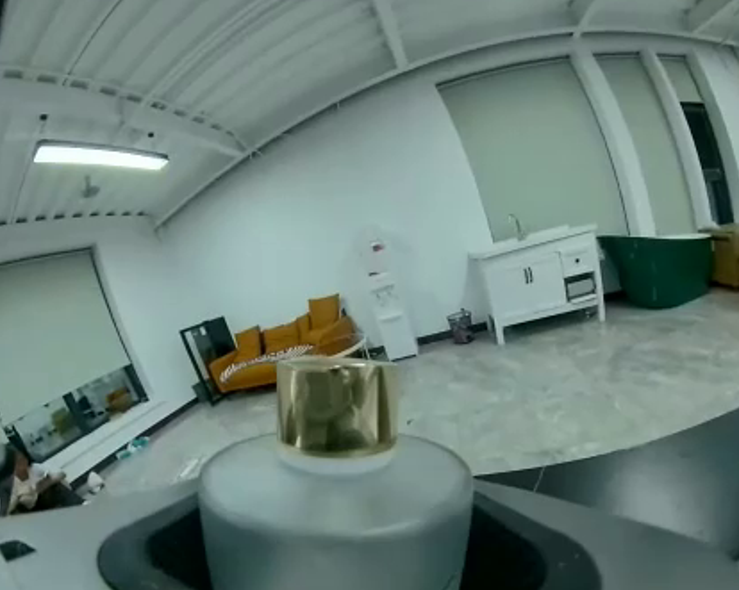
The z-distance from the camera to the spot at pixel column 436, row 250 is 271.0 centimetres.
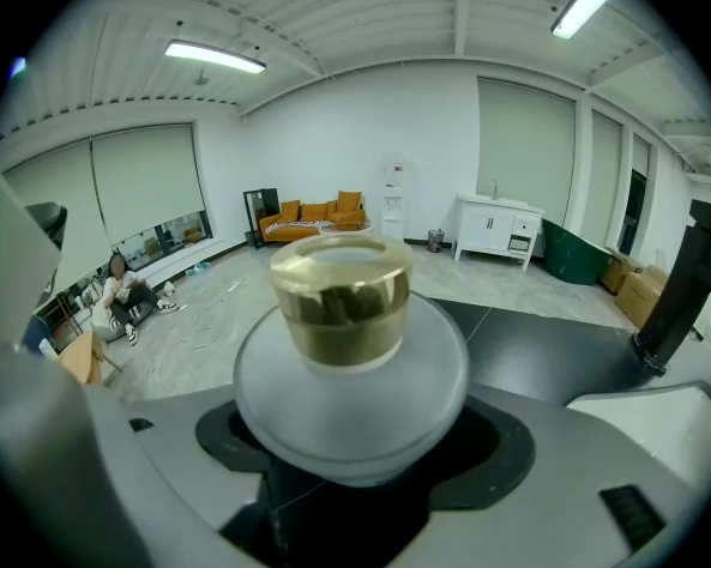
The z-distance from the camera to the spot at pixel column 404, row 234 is 273.9 centimetres.
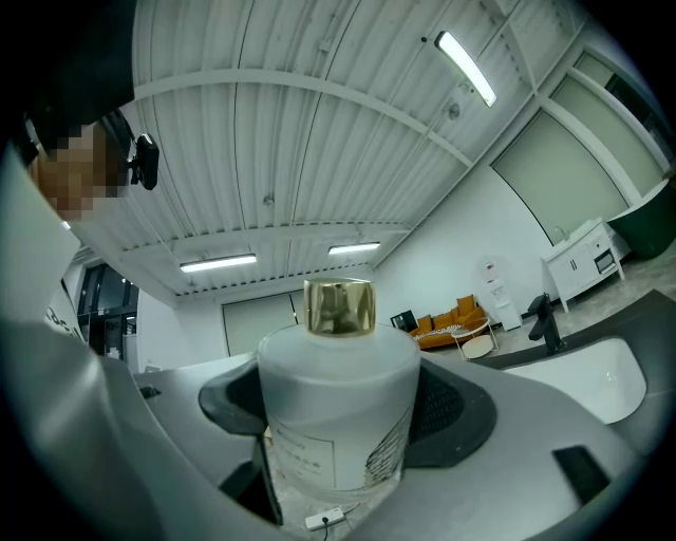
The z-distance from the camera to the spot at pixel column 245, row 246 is 254.4 centimetres.
